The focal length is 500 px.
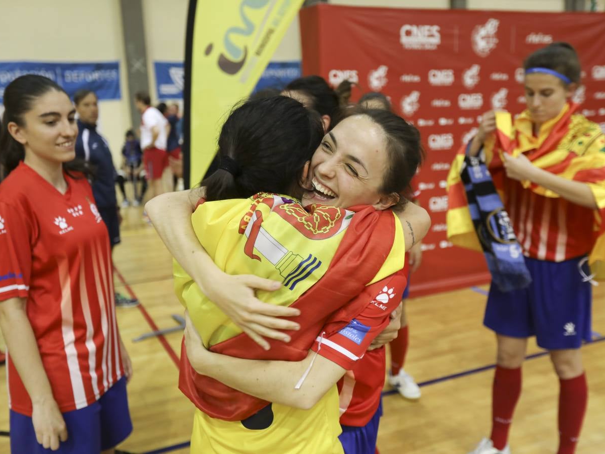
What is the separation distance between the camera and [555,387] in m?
2.70

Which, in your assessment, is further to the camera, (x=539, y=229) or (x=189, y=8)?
(x=189, y=8)

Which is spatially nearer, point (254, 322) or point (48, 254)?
point (254, 322)

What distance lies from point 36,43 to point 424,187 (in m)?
7.93

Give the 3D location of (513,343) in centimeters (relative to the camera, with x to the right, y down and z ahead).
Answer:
(84, 46, 197)

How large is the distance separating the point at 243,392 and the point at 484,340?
9.22 ft

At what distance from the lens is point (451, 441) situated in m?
2.29

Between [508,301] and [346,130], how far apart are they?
124 cm

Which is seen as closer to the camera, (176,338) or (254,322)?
(254,322)

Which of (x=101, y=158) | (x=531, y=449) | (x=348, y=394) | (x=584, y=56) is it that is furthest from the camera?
(x=584, y=56)

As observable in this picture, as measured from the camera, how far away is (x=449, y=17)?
3832 millimetres

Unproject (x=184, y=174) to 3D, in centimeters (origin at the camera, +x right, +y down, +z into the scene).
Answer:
(-54, -24, 231)

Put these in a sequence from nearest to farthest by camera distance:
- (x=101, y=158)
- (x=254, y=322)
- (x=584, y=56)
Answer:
(x=254, y=322), (x=101, y=158), (x=584, y=56)

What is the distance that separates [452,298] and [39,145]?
3.35 m

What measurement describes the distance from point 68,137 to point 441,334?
2.71m

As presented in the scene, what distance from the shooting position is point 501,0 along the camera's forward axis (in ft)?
38.2

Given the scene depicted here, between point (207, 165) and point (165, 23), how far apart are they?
27.7ft

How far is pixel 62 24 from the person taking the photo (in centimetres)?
892

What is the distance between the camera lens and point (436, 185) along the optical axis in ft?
13.2

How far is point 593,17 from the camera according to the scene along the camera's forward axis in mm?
4331

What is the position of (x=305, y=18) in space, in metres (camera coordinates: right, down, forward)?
(0.02, -1.47, 3.53)

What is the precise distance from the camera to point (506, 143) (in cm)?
189

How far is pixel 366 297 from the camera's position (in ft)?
2.79
